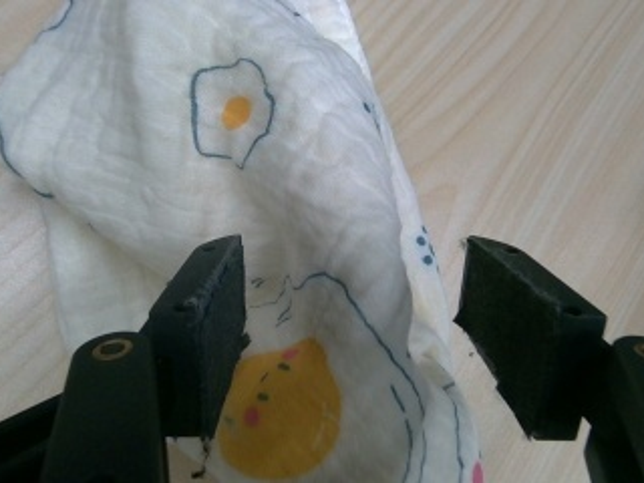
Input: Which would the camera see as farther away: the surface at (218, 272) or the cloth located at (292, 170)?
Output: That would be the cloth located at (292, 170).
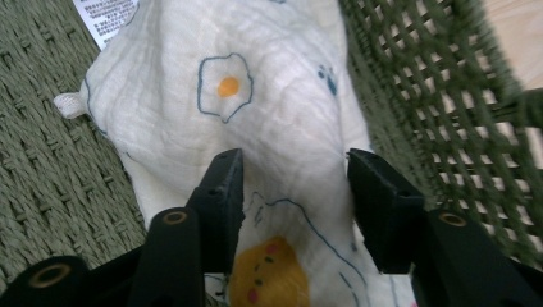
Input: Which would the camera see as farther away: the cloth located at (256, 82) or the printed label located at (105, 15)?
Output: That would be the printed label.
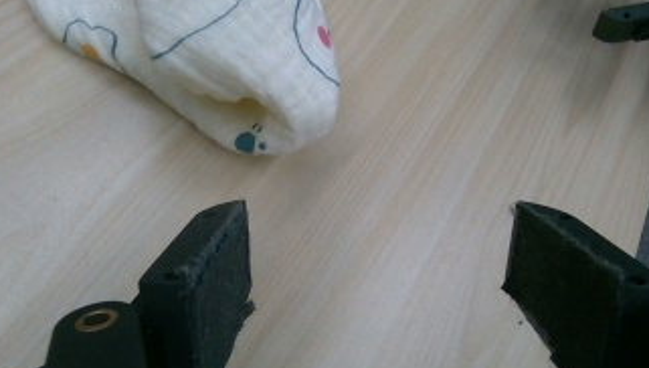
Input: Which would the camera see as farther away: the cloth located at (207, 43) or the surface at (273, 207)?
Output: That would be the surface at (273, 207).
